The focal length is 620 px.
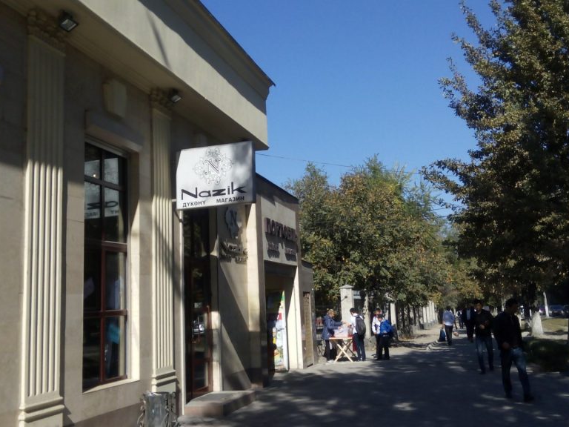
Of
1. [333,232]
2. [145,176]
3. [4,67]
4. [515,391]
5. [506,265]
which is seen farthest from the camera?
[333,232]

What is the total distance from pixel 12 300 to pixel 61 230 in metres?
1.20

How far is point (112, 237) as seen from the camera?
9.45 m

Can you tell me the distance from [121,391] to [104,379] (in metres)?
0.31

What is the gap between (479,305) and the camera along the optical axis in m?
16.2

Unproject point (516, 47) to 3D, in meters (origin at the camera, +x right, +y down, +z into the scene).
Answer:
(6.41, -4.57, 17.04)

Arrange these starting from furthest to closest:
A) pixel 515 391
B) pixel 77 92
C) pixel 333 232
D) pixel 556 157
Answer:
pixel 333 232 > pixel 556 157 > pixel 515 391 > pixel 77 92

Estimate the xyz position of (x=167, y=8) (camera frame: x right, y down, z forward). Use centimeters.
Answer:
(-191, -334, 1013)

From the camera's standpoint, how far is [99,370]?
8771 mm

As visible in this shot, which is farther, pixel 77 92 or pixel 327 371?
pixel 327 371

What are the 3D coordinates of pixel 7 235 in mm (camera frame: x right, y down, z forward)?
(-3089, 244, 6959)

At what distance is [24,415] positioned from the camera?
270 inches

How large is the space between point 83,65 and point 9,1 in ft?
5.02

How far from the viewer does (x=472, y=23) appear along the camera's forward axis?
19.2 metres

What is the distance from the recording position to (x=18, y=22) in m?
7.44

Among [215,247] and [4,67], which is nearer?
[4,67]

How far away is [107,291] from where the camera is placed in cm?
916

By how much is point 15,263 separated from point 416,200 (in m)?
38.7

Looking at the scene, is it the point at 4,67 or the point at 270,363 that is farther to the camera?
the point at 270,363

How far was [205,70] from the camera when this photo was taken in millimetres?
11587

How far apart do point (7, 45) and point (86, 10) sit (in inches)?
44.7

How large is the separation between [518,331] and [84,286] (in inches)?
294

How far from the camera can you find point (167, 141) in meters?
10.9
